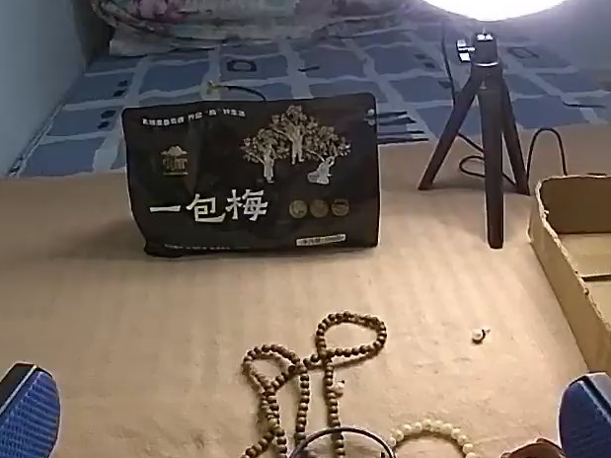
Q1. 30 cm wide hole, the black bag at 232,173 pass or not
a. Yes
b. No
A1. a. Yes

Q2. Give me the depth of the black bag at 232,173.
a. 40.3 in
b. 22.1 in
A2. b. 22.1 in

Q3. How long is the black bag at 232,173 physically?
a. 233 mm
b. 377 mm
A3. a. 233 mm

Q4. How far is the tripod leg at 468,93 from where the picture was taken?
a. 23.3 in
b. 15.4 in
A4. a. 23.3 in

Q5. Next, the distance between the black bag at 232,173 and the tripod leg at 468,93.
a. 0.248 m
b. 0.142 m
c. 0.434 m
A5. a. 0.248 m

